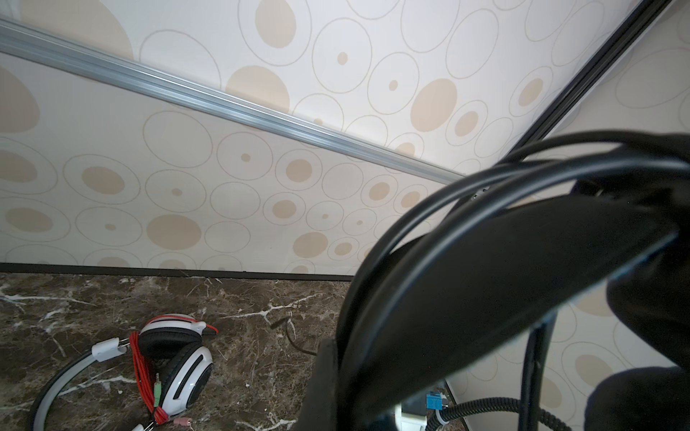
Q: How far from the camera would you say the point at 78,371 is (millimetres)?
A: Around 391 mm.
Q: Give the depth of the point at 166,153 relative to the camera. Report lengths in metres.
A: Around 0.437 m.
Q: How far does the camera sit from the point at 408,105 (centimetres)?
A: Around 49.8 cm.
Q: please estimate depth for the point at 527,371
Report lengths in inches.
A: Around 5.3 in.
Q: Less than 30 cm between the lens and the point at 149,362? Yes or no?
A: No.
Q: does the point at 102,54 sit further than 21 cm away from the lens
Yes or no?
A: Yes.
